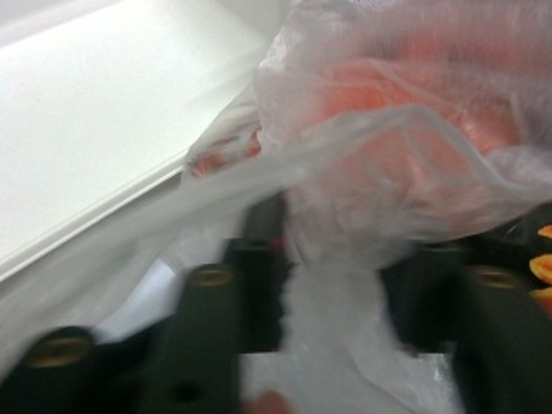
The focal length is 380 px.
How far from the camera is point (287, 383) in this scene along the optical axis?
13.1 centimetres

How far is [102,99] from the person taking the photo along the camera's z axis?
0.230m

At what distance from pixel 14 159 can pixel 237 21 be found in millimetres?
163

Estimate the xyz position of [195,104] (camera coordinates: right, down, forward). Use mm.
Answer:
(-47, -61, 224)

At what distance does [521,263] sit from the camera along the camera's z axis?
0.091m

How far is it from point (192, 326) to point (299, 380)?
0.278ft

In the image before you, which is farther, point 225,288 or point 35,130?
point 35,130

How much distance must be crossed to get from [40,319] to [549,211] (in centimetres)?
18.5

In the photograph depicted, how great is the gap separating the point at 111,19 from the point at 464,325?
0.983 ft

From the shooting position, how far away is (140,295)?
0.530 ft

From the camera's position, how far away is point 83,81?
0.785 ft

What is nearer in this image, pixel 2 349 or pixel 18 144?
pixel 2 349

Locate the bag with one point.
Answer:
[337,285]

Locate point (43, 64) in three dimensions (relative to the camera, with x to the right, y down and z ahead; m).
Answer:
(-0.150, -0.092, 0.249)

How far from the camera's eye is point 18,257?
6.99 inches

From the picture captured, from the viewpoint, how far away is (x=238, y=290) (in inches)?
2.83

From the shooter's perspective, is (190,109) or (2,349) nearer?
(2,349)

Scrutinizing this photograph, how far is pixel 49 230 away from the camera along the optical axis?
18.5 centimetres
